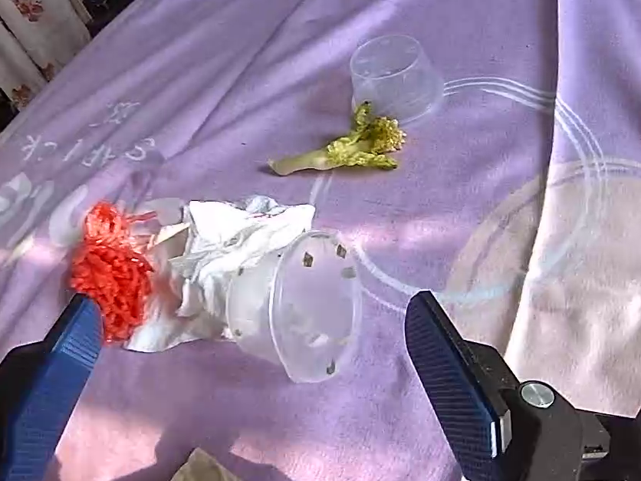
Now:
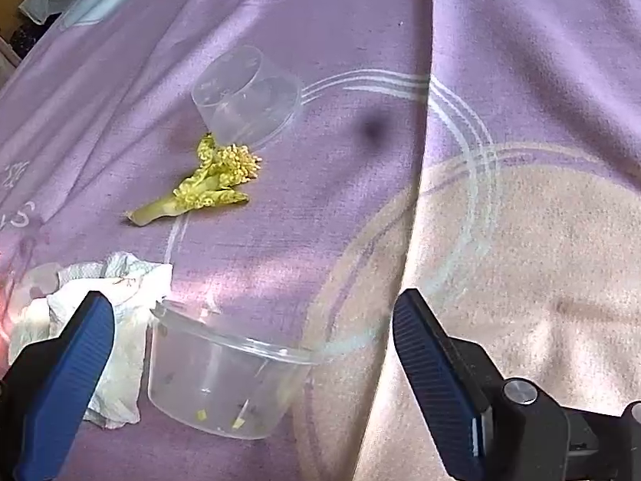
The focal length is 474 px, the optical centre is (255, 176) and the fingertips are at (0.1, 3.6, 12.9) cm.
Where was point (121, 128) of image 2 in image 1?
[256, 85]
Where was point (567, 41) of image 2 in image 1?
out of view
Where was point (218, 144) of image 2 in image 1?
[372, 113]
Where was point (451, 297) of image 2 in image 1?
[570, 266]
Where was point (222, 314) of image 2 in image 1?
[369, 260]
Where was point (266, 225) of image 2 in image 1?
[412, 190]
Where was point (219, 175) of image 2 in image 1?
[373, 139]
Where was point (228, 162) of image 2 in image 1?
[384, 129]
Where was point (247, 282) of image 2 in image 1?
[394, 235]
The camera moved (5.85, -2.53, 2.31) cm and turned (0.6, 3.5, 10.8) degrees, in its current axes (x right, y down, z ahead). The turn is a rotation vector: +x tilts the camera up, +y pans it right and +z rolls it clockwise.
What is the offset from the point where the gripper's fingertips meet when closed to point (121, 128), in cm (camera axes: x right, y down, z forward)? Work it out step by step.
Same point in image 1: (256, 85)
Lens distortion: small
Without the rotation = (256, 85) rotated by (-0.6, -3.5, -10.8) degrees = (211, 94)
Shift in x = 211 - 121 = 90 px
Pixels from centre = 211 - 255 = -44 px
Depth = (focal length * move right - pixels from centre * move ahead) / shift = (474 * 5.85 - (-44) * 2.31) / 90 = (2772.9 - (-101.64)) / 90 = 2874.54 / 90 = 31.9 cm
Right of the camera ~ -9.3 cm
Down from the camera ~ -3.3 cm
Offset = (right, down, depth) - fingertips = (-9.3, -3.3, 31.9) - (0.1, 3.6, 12.9) = (-9.4, -6.9, 19.0) cm
Would the fingertips close on that exact spot? no
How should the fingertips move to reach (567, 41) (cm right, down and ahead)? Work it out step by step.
Same point in image 1: out of view, so can't triangulate
Depth ~ 17.6 cm
Right of the camera ~ 14.3 cm
Down from the camera ~ -6.2 cm
Offset = (right, down, depth) - fingertips = (14.3, -6.2, 17.6) - (0.1, 3.6, 12.9) = (14.2, -9.8, 4.7) cm
Would the fingertips close on that exact spot? no
